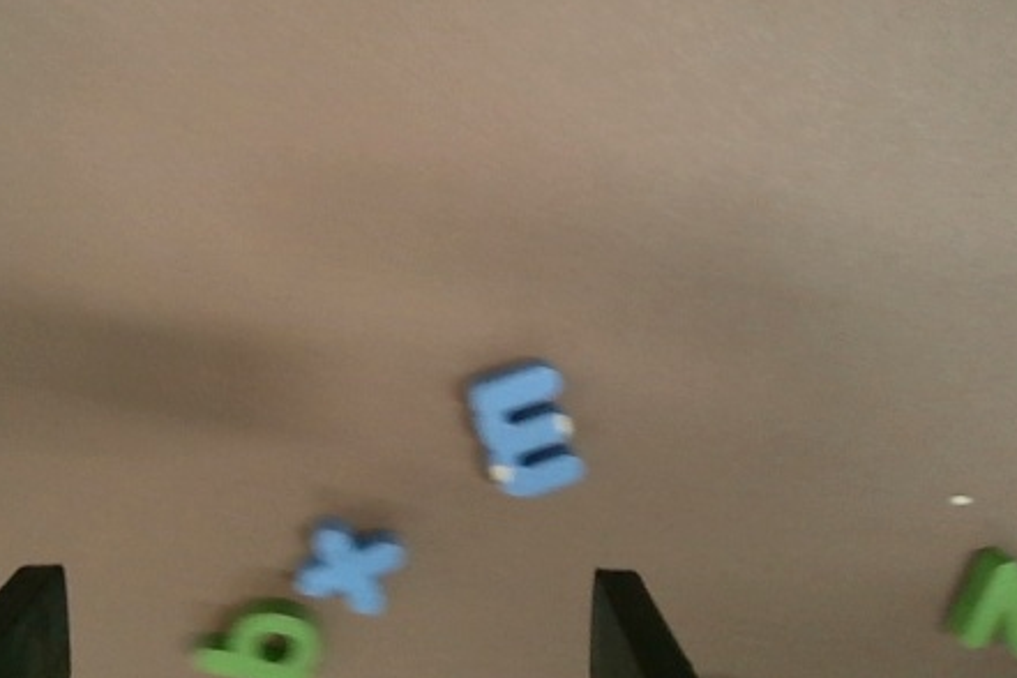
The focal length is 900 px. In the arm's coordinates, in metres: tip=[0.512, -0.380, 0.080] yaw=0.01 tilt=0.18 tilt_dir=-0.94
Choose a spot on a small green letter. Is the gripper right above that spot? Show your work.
Small green letter: at (1011, 596)
Where the gripper would land: (315, 435)
Error right in the image ≈ 0.215 m
Error up in the image ≈ -0.065 m
Image right, in the arm's axes = (cos(yaw), sin(yaw)) = (cos(0.01), sin(0.01)) = (1.000, 0.010)
Image up, in the arm's axes = (-sin(yaw), cos(yaw)) = (-0.010, 1.000)
Move = error right × image right + error up × image up = 0.215 × (1.000, 0.010) + (-0.065) × (-0.010, 1.000) = (0.216, -0.063) m
New position = tip + move = (0.512, -0.380) + (0.216, -0.063) = (0.728, -0.443) m
Distance to move = √(0.216² + (-0.063)²) = 0.225 m
Lined up (within 0.02 m)? 0.225 ≥ 0.02, so no
